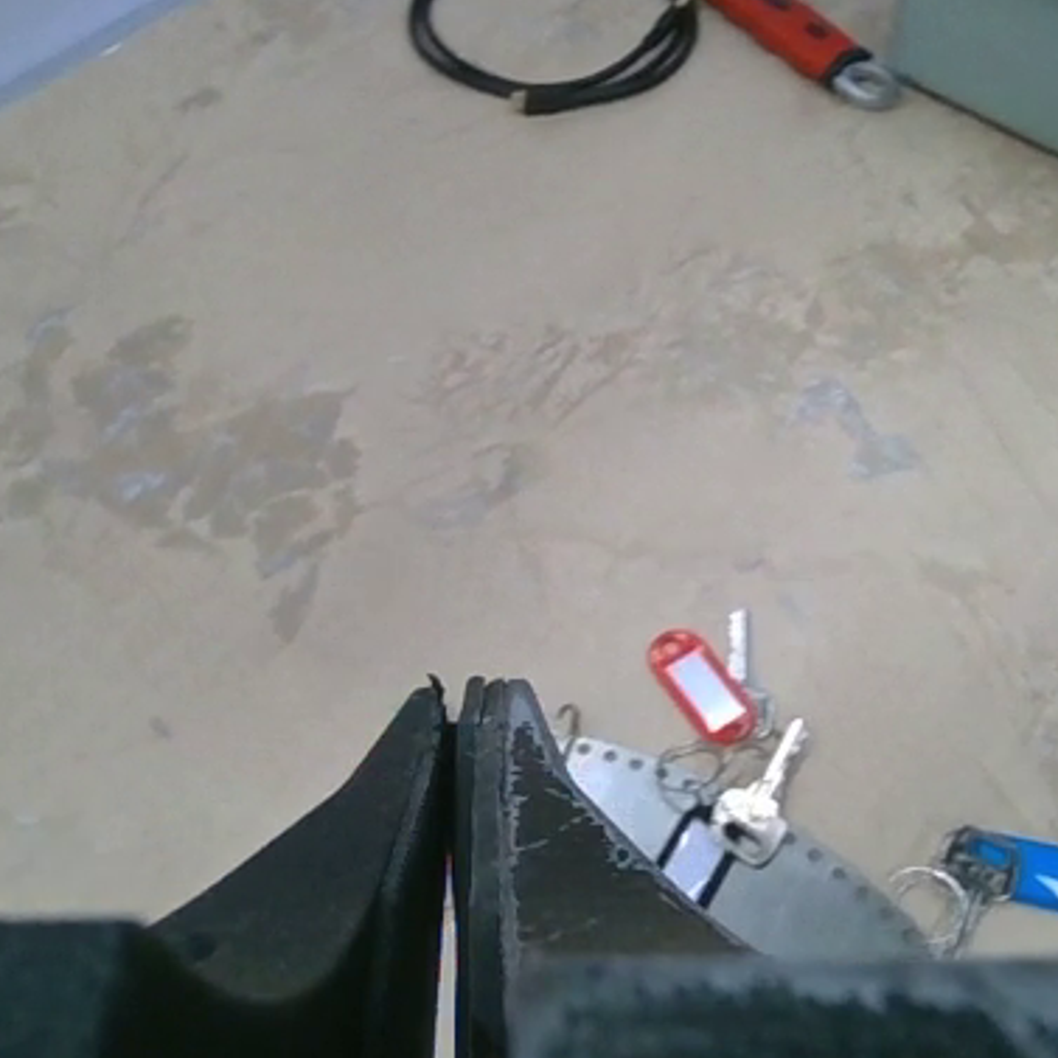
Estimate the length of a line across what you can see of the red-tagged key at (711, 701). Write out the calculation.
Actual size ≈ 4.7 cm
Edges: (663, 635), (740, 739)
Apparent size = √((740 − 663)² + (739 − 635)²) = 129 px
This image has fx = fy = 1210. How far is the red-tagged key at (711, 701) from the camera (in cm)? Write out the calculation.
Depth = focal length × actual size ÷ apparent size = 1210 × 4.7 ÷ 129 = 44.1 cm
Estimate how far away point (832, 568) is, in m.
0.47
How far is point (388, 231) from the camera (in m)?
0.57
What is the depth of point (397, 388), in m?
0.52
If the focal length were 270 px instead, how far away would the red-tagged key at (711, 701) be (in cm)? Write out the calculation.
Depth = focal length × actual size ÷ apparent size = 270 × 4.7 ÷ 129 = 9.8 cm
